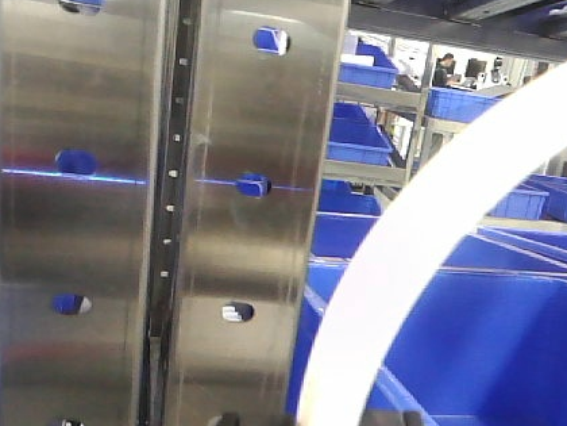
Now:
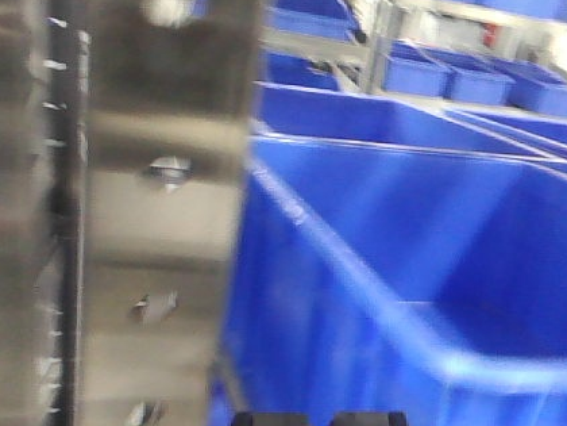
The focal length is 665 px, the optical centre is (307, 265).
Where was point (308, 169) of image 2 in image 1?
hidden
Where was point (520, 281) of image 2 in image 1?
[561, 394]
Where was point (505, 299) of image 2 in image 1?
[548, 412]
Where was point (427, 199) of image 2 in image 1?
[464, 316]
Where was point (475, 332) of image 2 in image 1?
out of view
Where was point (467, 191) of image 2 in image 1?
[502, 307]
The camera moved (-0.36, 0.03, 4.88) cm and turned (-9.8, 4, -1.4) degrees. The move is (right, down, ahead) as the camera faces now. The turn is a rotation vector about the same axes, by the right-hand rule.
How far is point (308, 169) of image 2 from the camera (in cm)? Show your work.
Same point in image 1: hidden, so can't triangulate
Depth ≈ 60.6 cm
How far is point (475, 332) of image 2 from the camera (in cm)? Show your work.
Same point in image 1: out of view, so can't triangulate
Depth ≈ 65.6 cm
